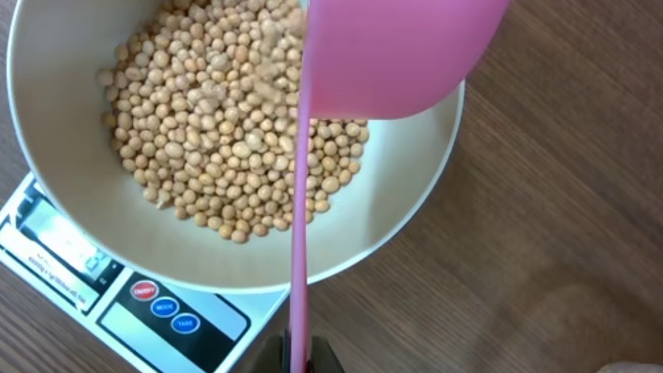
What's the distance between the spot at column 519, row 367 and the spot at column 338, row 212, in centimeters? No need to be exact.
about 16 cm
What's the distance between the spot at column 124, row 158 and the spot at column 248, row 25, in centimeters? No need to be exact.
about 9 cm
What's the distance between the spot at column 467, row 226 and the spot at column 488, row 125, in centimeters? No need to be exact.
about 6 cm
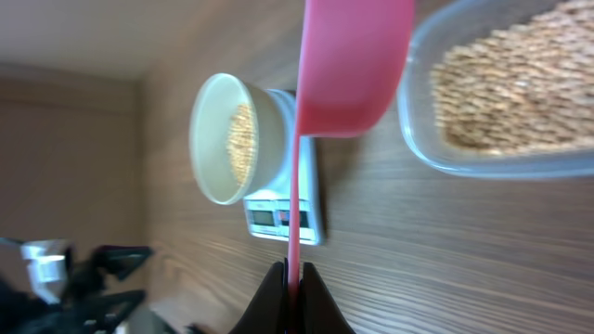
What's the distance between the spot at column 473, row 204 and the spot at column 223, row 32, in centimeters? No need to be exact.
about 53 cm
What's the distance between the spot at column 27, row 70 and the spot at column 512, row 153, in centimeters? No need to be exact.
about 118 cm
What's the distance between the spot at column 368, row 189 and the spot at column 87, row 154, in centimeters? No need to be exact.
about 97 cm
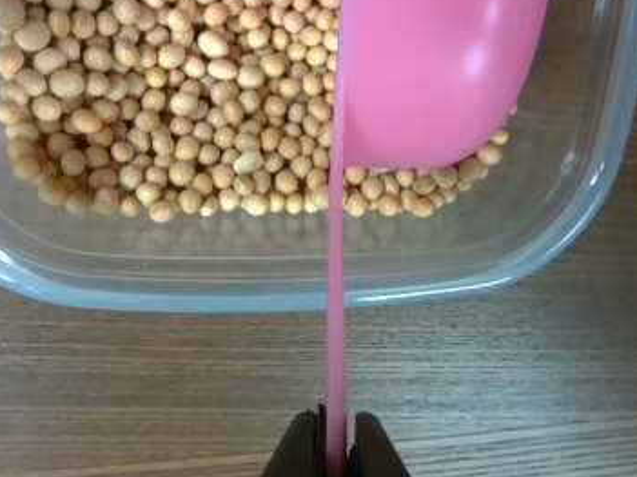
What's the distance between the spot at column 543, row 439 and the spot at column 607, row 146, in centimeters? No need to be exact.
about 18 cm
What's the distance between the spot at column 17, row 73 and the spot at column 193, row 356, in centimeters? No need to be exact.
about 12 cm
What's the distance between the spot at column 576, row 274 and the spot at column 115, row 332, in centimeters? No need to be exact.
about 18 cm
